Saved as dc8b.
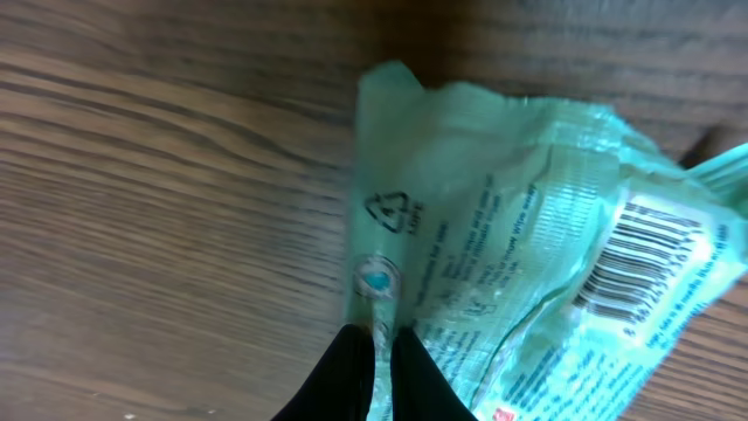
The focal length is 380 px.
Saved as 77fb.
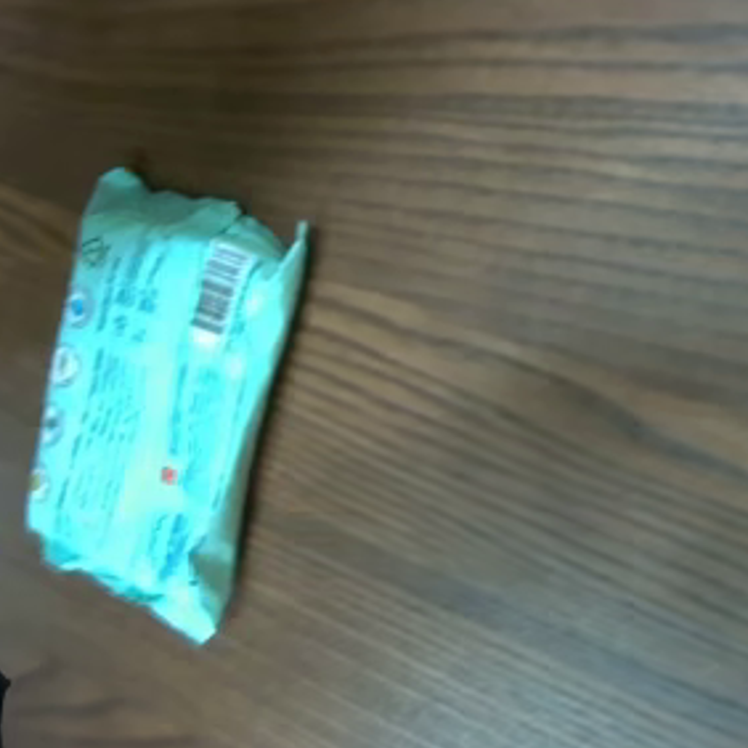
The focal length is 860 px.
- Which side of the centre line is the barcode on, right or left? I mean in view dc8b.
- right
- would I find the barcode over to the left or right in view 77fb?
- left
